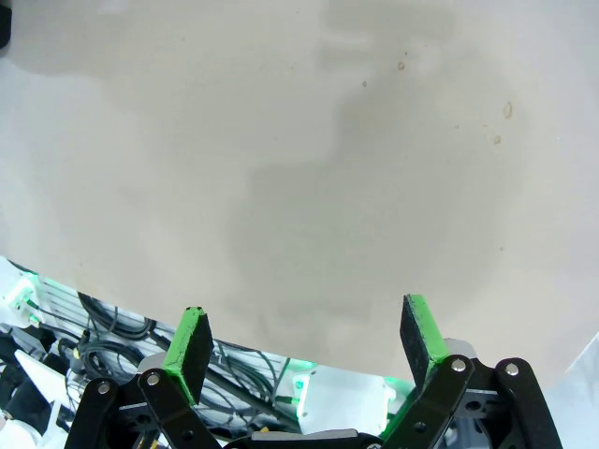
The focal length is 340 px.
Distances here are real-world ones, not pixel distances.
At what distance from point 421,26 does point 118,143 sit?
0.809ft

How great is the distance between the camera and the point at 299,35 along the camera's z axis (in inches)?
7.51

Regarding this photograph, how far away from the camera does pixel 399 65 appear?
0.623 ft

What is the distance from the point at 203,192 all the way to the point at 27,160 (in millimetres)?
228

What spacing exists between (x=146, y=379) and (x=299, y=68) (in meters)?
0.193

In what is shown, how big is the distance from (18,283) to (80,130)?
616mm

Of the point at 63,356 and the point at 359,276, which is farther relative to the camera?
the point at 63,356

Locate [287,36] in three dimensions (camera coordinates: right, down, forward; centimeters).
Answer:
(-0.8, -12.5, 19.3)

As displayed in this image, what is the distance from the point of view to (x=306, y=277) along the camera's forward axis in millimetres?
287

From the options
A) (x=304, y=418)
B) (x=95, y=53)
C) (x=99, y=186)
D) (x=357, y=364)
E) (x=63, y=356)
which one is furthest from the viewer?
(x=63, y=356)

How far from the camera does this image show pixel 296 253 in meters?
0.276

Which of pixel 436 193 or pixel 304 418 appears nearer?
pixel 436 193

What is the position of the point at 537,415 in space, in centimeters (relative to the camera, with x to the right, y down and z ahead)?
(6.3, 4.9, 6.5)

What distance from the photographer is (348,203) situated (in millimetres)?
245

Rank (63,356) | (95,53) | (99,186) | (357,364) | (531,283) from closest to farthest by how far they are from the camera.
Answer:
(95,53) < (531,283) < (99,186) < (357,364) < (63,356)

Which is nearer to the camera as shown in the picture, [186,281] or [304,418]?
[186,281]

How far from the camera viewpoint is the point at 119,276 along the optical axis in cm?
33.7

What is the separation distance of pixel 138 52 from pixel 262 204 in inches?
6.05

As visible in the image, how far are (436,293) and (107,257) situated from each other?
1.075ft

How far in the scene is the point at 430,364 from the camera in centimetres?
9.4

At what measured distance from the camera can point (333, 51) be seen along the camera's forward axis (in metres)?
0.193

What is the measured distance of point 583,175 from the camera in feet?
0.635

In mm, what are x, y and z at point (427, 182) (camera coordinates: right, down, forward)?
(88, -35, 226)
